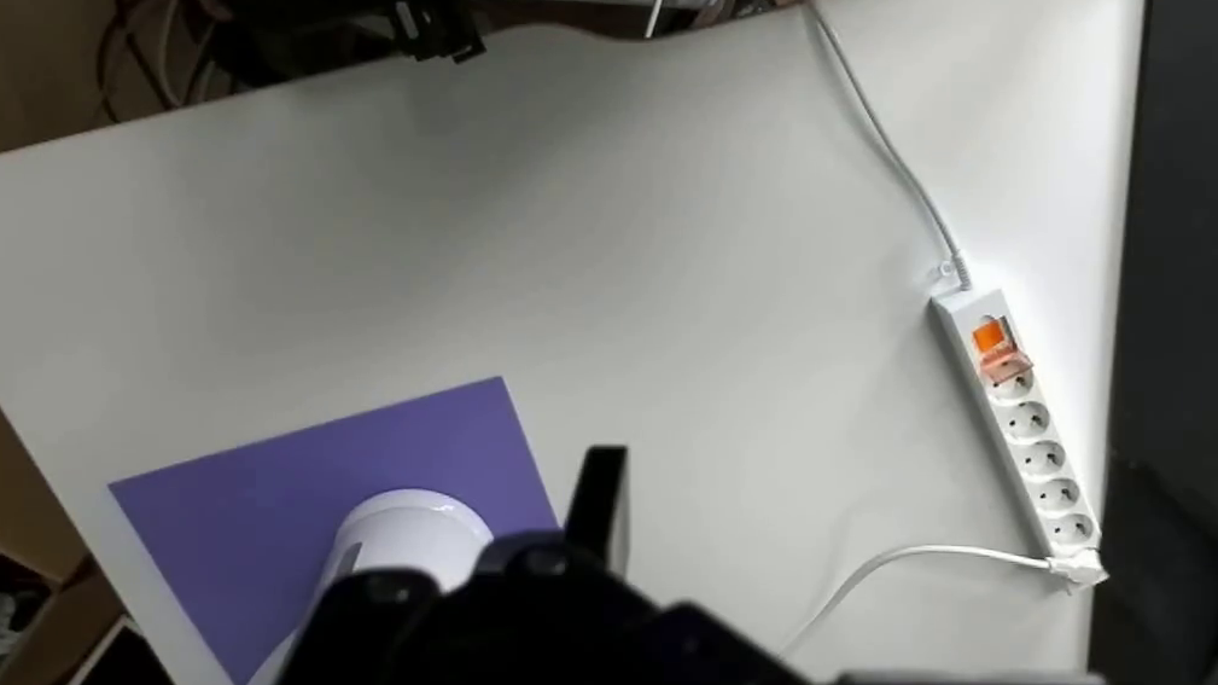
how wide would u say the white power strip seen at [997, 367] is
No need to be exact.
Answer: Just about 2 inches.
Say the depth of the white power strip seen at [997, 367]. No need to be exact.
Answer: Roughly 29 inches.
